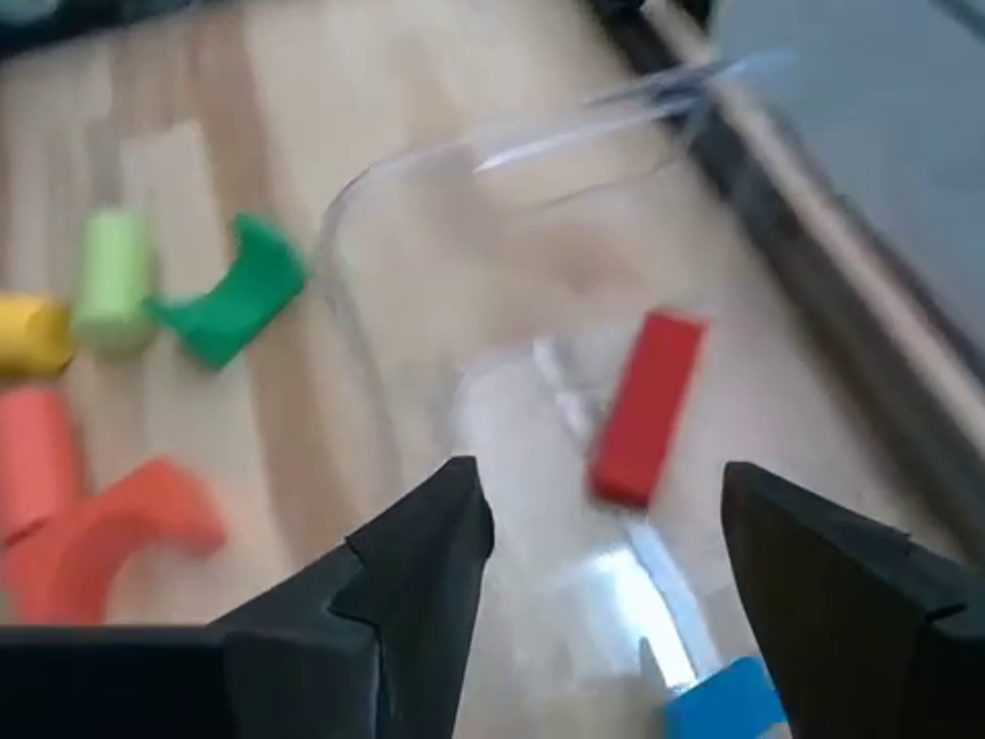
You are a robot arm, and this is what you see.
Working leftmost-first in the camera view, which should be grasped before the other, the red bar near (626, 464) or the orange block near (62, 565)?
the orange block
Asked to hand over the right-hand one of the two as seen in the picture, which would you give, the red bar or the green cylinder near (115, 284)?
the red bar
If the photo were rotated 90 degrees clockwise, which would be further right: the green cylinder near (115, 284) or the red bar?
the green cylinder
With pixel x increasing to the right, is the orange cylinder near (25, 423)'s x-coordinate minus the image centre's x positive or negative?
negative
With pixel rows counted downward from the top edge, which has the larger row number, the orange block near (62, 565) or the orange cylinder near (25, 423)?
the orange block
